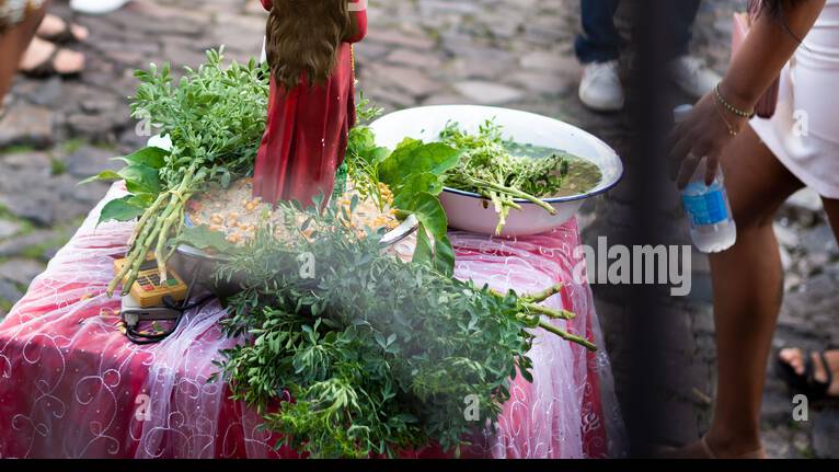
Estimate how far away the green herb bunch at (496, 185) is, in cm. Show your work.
Opposite edges: (443, 176), (568, 175)
Real size ≈ 23.6 cm
Apparent size = √((568 − 443)² + (176 − 175)²) = 125 px
Focal length ≈ 1380 px
Distance from the camera = focal length × real size / apparent size = 1380 × 23.6 / 125 = 260.5 cm
